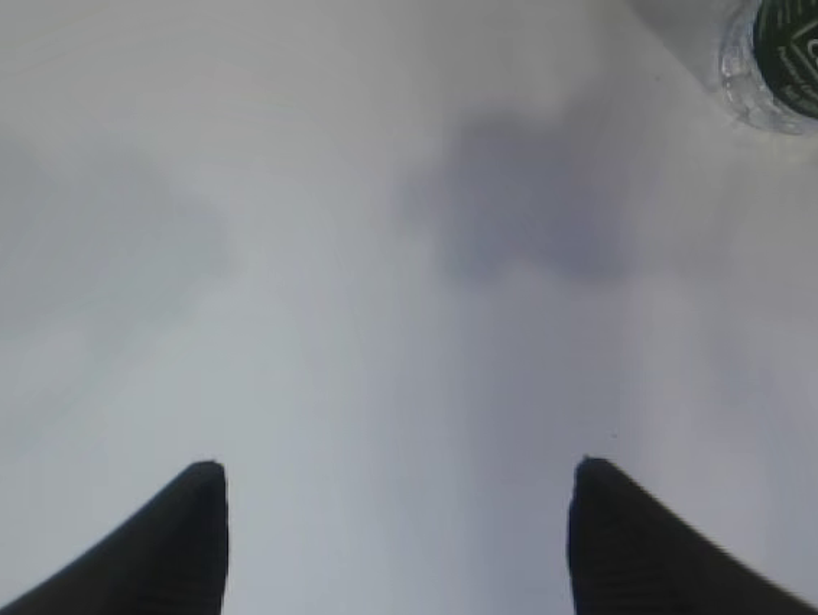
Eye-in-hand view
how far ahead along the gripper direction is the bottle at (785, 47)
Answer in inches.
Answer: 6.5 in
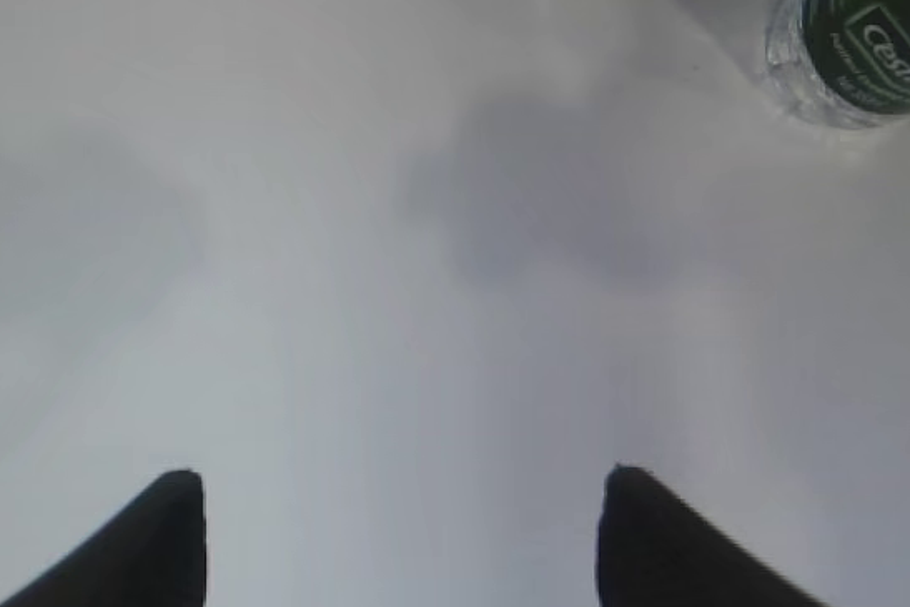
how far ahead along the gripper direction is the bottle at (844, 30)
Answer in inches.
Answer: 6.5 in
